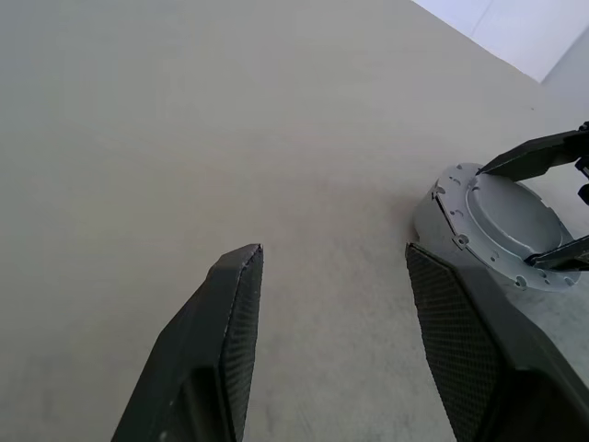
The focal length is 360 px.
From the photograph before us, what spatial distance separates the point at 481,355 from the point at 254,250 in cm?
5.7

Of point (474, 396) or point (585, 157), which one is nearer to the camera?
point (474, 396)

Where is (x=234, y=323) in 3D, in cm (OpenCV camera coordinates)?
(-1.1, 1.9, 6.8)

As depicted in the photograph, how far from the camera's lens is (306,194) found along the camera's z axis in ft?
0.778

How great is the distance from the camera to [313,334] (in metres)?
0.172

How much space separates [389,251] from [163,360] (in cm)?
18.7

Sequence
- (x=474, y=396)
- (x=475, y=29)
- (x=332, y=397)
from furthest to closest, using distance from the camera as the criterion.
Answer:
(x=475, y=29) → (x=332, y=397) → (x=474, y=396)

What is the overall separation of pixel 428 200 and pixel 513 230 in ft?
0.161

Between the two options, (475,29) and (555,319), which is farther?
(475,29)

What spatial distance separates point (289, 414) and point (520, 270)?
0.461ft

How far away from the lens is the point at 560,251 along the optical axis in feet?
0.611

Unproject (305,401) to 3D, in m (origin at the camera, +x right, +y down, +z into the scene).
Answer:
(0.005, 0.074, 0.150)

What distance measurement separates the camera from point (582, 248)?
7.07 inches

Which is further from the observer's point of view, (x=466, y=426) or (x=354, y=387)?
(x=354, y=387)

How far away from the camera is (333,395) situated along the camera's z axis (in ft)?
0.511

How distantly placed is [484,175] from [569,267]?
0.070 metres

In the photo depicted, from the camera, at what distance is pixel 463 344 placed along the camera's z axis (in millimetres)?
69

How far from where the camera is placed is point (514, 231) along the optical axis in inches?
7.78

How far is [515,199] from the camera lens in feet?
0.721

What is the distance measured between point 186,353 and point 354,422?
4.62 inches

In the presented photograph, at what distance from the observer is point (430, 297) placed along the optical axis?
8.7 cm

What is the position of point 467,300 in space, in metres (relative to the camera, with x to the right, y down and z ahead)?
(0.033, 0.015, 0.068)

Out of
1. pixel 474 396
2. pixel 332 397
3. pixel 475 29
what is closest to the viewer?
pixel 474 396
